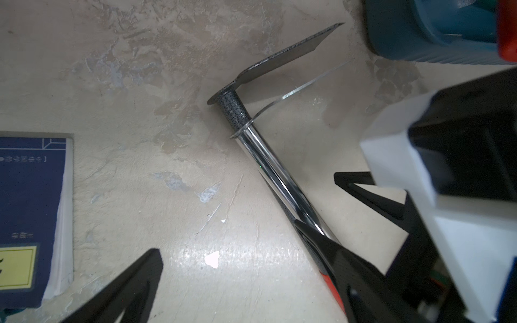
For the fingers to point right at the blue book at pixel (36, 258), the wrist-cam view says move down.
